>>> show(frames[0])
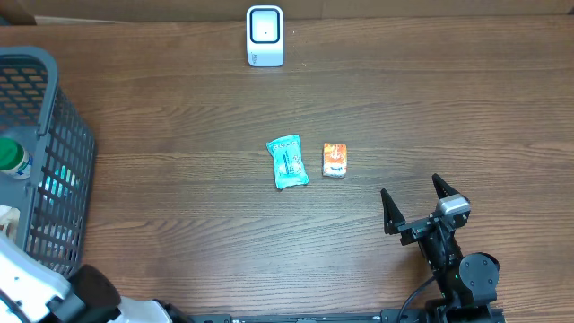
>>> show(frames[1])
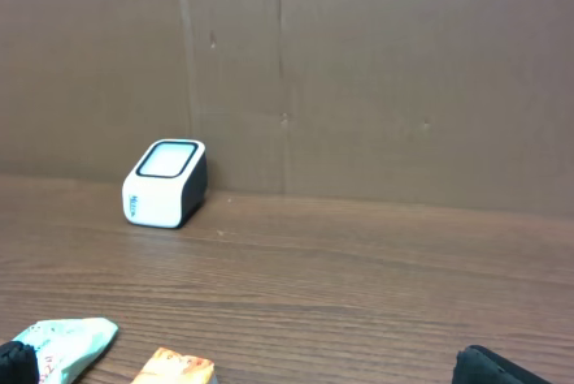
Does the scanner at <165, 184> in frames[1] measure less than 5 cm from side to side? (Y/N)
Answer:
N.
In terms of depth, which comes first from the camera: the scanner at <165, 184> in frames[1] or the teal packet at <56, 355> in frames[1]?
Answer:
teal packet
